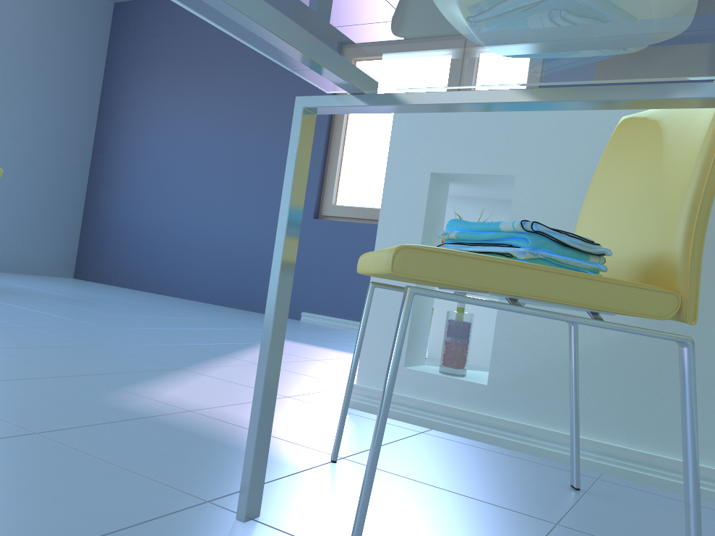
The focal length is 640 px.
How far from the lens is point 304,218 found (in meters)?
4.49

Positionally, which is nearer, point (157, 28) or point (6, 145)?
point (6, 145)

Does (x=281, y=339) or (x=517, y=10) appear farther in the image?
(x=281, y=339)

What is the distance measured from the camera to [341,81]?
0.75m

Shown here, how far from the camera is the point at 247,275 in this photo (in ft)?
15.4

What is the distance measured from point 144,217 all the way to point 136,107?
3.17 feet

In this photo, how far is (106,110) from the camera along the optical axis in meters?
5.67

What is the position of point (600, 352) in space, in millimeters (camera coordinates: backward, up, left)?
(-1368, -181, -518)

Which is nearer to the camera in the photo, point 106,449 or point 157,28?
point 106,449

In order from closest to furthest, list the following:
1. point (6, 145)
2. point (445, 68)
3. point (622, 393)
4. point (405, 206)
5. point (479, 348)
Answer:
point (445, 68), point (622, 393), point (405, 206), point (479, 348), point (6, 145)

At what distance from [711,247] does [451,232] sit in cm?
64

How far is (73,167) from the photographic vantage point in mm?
5577

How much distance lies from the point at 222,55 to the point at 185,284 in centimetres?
182

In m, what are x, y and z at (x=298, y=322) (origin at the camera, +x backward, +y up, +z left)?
(-4.26, -0.36, 0.39)

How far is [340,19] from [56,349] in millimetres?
1632

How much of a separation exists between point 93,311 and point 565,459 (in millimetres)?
2477

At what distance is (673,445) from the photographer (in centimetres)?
128

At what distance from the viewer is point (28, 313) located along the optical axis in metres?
2.70

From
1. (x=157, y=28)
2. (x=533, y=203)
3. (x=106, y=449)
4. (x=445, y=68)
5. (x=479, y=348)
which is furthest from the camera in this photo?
(x=157, y=28)

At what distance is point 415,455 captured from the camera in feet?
4.16

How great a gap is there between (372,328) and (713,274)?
2.55 ft

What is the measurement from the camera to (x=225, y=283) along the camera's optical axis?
189 inches

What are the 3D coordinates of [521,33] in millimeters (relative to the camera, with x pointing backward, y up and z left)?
(-605, 221, -155)
